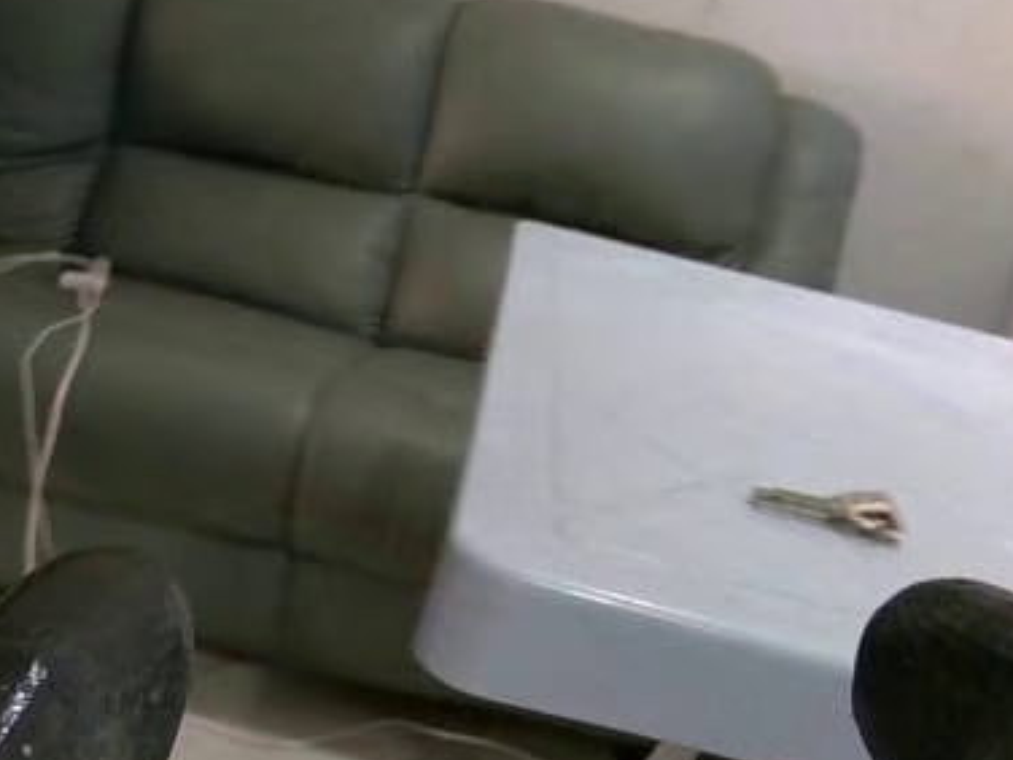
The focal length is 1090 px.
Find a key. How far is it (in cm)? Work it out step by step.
Location: (866, 513)
Edge pixels: (775, 487), (902, 524)
Span in the image = √((902 − 775)² + (524 − 487)²) = 132 px
Real span ≈ 5.2 cm
Depth = focal length × real span ÷ span in the image = 1090 × 5.2 ÷ 132 = 42.9 cm
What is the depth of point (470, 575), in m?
0.33
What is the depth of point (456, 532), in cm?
35.2
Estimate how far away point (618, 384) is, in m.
0.57
